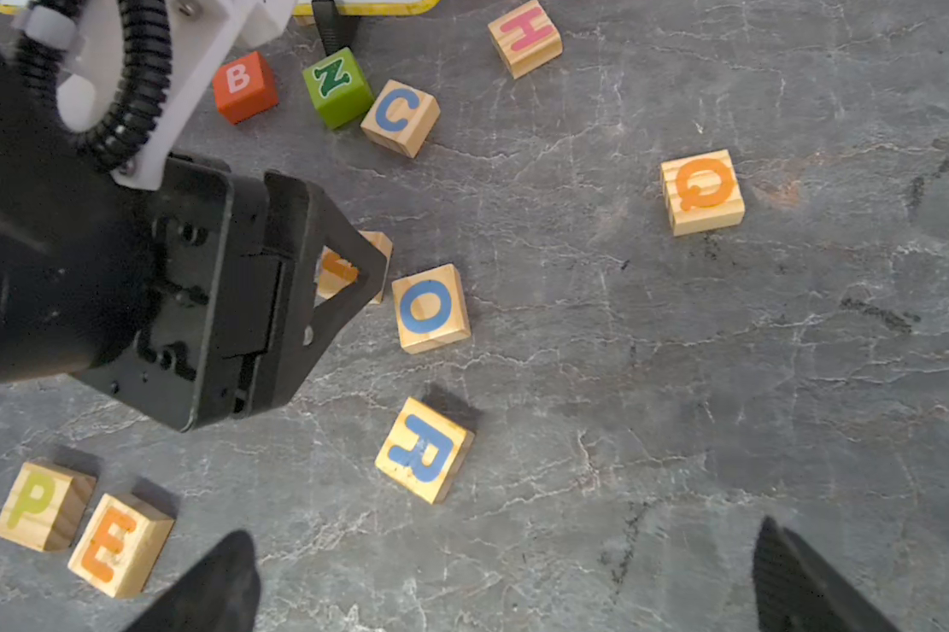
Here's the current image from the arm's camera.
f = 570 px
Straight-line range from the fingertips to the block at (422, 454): 5.7 inches.
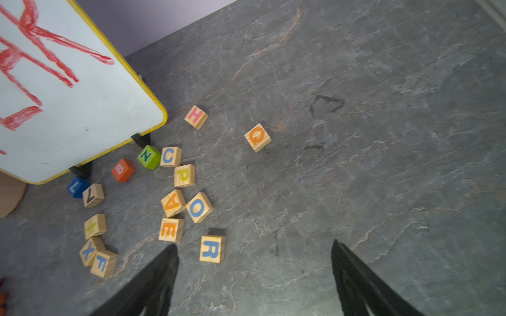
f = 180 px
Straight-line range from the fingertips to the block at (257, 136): 7.4 inches.
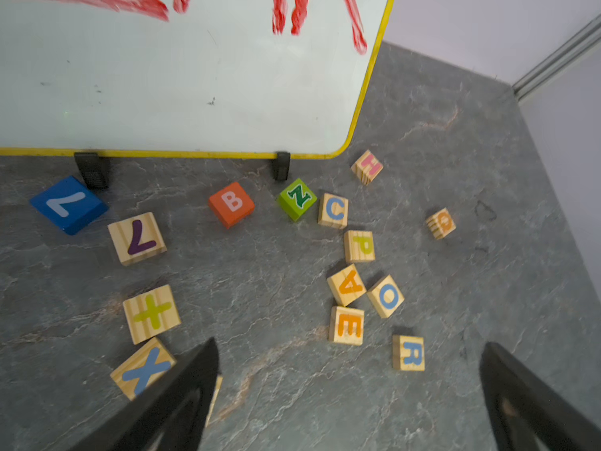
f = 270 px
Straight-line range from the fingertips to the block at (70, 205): 9.0 inches.
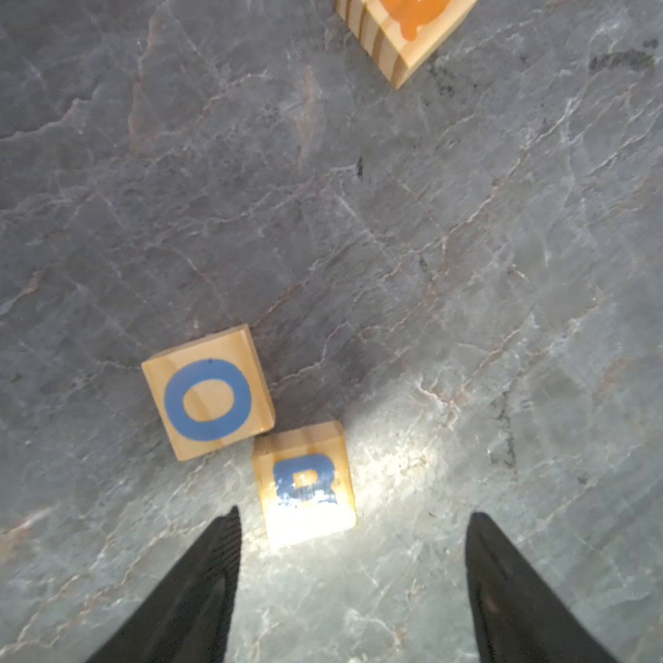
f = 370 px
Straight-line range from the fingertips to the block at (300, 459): 1.1 inches.
